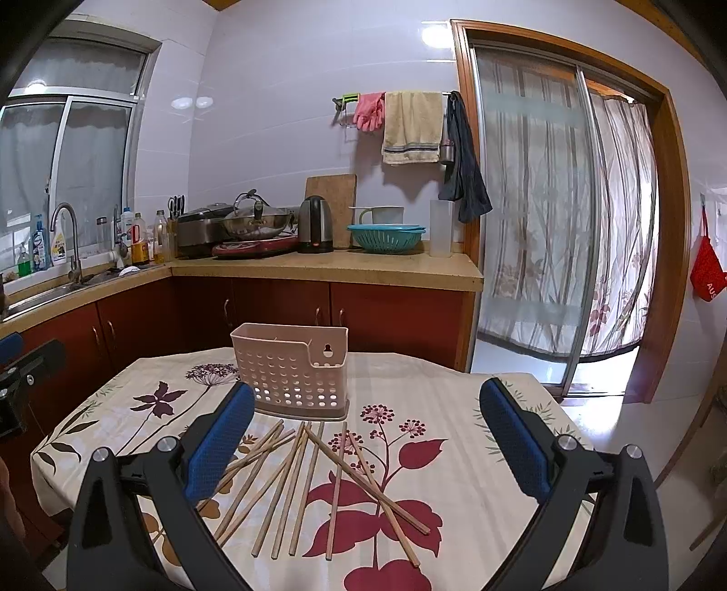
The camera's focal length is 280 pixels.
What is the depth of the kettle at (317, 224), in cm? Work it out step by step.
Physical size ≈ 13.6 cm
Opposite edges: (298, 224), (332, 224)
Apparent size = 332 - 298 = 34 px
Distance = focal length × physical size / apparent size = 280 × 13.6 / 34 = 112.0 cm
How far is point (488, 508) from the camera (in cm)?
25.2
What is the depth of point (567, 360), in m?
1.303
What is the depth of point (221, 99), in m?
1.251
